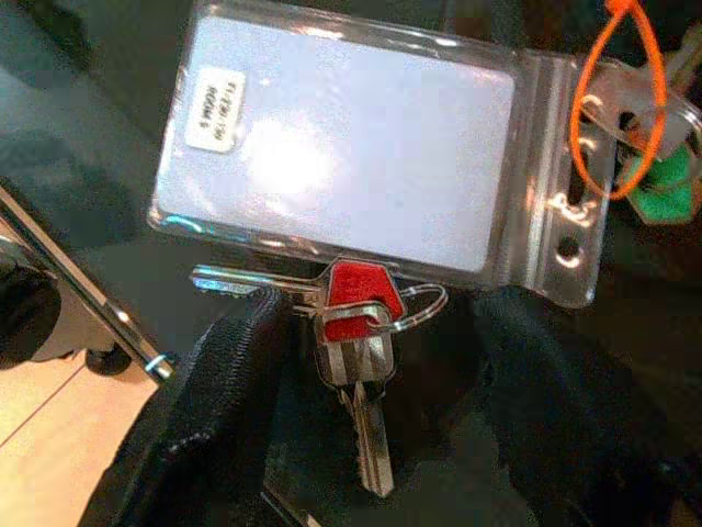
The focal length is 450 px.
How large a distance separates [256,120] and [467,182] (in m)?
0.051

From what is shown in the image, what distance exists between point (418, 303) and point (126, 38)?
0.347 ft

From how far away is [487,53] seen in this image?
105mm

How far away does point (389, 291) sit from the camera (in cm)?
10.2

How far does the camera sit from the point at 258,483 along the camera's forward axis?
7.8cm

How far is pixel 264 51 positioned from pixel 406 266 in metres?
0.061

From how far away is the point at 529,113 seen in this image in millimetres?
104

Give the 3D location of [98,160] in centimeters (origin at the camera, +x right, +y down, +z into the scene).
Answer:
(-6.7, -2.6, 11.8)

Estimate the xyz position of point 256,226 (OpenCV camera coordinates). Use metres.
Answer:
(-0.022, -0.007, 0.103)

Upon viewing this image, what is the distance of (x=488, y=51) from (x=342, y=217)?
0.053 metres

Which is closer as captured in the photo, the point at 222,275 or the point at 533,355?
the point at 533,355

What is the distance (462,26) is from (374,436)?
0.358 feet

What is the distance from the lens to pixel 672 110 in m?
0.107

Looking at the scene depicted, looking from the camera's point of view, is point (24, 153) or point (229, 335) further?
point (24, 153)

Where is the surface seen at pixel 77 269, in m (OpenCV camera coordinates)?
(-0.073, 0.003, 0.118)

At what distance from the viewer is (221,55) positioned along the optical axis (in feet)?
0.345

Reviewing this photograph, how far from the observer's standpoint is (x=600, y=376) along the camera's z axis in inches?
2.65

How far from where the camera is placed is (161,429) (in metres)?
0.061

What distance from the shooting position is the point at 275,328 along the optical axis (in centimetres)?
9.2

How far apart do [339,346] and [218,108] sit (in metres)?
0.062

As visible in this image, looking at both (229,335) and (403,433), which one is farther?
(403,433)
